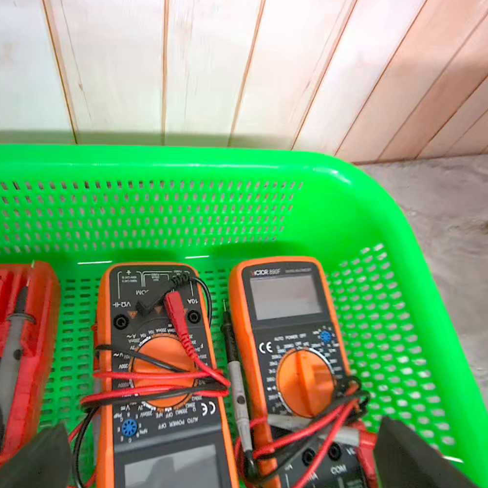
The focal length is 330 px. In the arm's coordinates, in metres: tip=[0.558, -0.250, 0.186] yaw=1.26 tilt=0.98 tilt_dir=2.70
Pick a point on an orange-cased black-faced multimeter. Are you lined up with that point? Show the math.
Orange-cased black-faced multimeter: pixel (167, 473)
Spot straight below the gripper: (187, 438)
Error right in the picture ≈ -0.010 m
Error up in the picture ≈ -0.017 m
Picture right, in the arm's axes = (cos(yaw), sin(yaw)) = (cos(1.26), sin(1.26)) = (0.306, 0.952)
Picture up, in the arm's axes = (-sin(yaw), cos(yaw)) = (-0.952, 0.306)
Move = error right × picture right + error up × picture up = -0.010 × (0.306, 0.952) + (-0.017) × (-0.952, 0.306) = (0.013, -0.015) m
Target = tip + move = (0.558, -0.250) + (0.013, -0.015) = (0.571, -0.265) m
Length of the move = √(0.013² + (-0.015)²) = 0.01985 m
Lined up (within 0.02 m)? 0.01985 < 0.02, so yes
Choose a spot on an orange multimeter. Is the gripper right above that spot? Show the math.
Orange multimeter: pixel (287, 331)
Spot straight below the gripper: (187, 438)
Error right in the picture ≈ 0.072 m
Error up in the picture ≈ 0.065 m
Picture right, in the arm's axes = (cos(yaw), sin(yaw)) = (cos(1.26), sin(1.26)) = (0.306, 0.952)
Picture up, in the arm's axes = (-sin(yaw), cos(yaw)) = (-0.952, 0.306)
Move = error right × picture right + error up × picture up = 0.072 × (0.306, 0.952) + 0.065 × (-0.952, 0.306) = (-0.040, 0.088) m
Target = tip + move = (0.558, -0.250) + (-0.040, 0.088) = (0.518, -0.162) m
Length of the move = √((-0.040)² + 0.088²) = 0.097 m
Lined up (within 0.02 m)? 0.097 ≥ 0.02, so no
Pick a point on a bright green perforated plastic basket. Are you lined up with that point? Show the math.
Bright green perforated plastic basket: pixel (83, 208)
Spot straight below the gripper: (187, 438)
Error right in the picture ≈ -0.083 m
Error up in the picture ≈ 0.137 m
Picture right, in the arm's axes = (cos(yaw), sin(yaw)) = (cos(1.26), sin(1.26)) = (0.306, 0.952)
Picture up, in the arm's axes = (-sin(yaw), cos(yaw)) = (-0.952, 0.306)
Move = error right × picture right + error up × picture up = -0.083 × (0.306, 0.952) + 0.137 × (-0.952, 0.306) = (-0.156, -0.037) m
Target = tip + move = (0.558, -0.250) + (-0.156, -0.037) = (0.402, -0.287) m
Length of the move = √((-0.156)² + (-0.037)²) = 0.160 m
Lined up (within 0.02 m)? 0.160 ≥ 0.02, so no
